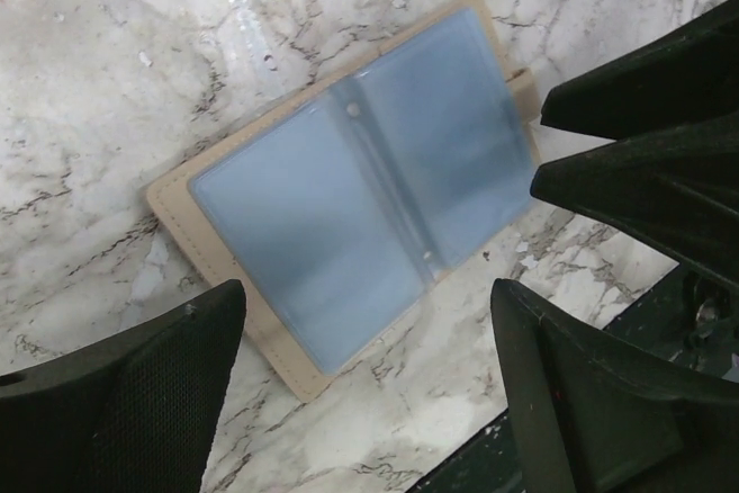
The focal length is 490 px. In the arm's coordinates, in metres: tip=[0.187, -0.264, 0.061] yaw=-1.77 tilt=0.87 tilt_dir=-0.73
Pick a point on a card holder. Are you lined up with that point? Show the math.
Card holder: at (349, 197)
Where the gripper would land if lowered vertically: (311, 262)
Gap right in the picture ≈ 0.016 m
Gap up in the picture ≈ 0.024 m
Picture right, in the arm's axes = (cos(yaw), sin(yaw)) = (cos(-1.77), sin(-1.77)) = (-0.198, -0.980)
Picture up, in the arm's axes = (-sin(yaw), cos(yaw)) = (0.980, -0.198)
Move = gap right × picture right + gap up × picture up = 0.016 × (-0.198, -0.980) + 0.024 × (0.980, -0.198) = (0.020, -0.020) m
New position = tip + move = (0.187, -0.264) + (0.020, -0.020) = (0.207, -0.284) m
Length of the move = √(0.020² + (-0.020)²) = 0.028 m
Lined up (within 0.02 m)? 0.028 ≥ 0.02, so no
